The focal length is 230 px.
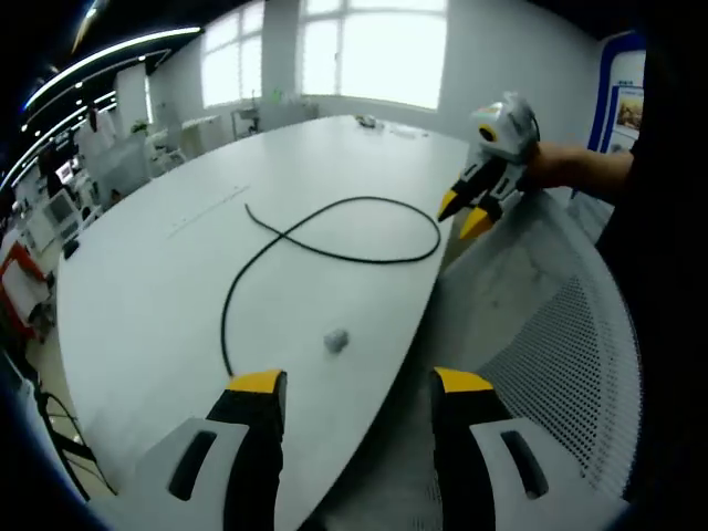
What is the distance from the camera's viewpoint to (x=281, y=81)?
213.3 cm

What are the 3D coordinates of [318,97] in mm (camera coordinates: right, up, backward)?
(-468, 1989, -2185)

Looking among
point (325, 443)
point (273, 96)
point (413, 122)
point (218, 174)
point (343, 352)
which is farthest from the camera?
point (273, 96)

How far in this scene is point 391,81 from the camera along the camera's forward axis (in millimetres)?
1842

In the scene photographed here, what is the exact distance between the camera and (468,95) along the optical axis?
62.45 inches

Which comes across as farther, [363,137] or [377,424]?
[363,137]

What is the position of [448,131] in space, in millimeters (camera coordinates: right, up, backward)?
(898, 1358, -1913)

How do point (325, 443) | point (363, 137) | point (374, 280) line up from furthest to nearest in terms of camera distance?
point (363, 137)
point (374, 280)
point (325, 443)

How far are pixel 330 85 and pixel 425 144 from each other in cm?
172.9

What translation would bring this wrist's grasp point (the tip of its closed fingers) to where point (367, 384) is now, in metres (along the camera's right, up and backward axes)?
(0.009, -0.086, -0.149)

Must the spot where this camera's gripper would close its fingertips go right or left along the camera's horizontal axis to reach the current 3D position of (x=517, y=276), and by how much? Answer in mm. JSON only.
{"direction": "right", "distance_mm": 196}

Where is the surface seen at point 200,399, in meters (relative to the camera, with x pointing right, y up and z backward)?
(-0.201, -0.169, -0.213)

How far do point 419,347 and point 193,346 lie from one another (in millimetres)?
338

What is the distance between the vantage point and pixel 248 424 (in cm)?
6.0

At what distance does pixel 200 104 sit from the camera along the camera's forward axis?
2627 mm

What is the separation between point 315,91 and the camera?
2.16 meters

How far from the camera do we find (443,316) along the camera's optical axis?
1.131ft

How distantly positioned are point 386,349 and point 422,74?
99.17 inches

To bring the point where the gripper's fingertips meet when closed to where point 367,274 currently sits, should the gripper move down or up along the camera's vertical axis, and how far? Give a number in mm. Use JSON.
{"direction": "up", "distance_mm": 47}

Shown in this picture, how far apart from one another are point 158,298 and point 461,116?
2.51 meters

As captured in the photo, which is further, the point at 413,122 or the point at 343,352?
the point at 413,122

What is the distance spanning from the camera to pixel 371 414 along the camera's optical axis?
9.28 inches

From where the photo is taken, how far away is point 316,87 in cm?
213.0

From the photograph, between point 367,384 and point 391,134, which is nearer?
point 367,384

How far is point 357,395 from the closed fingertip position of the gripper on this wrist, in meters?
0.17

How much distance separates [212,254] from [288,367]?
11.24 inches

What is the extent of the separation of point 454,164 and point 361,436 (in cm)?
114.2
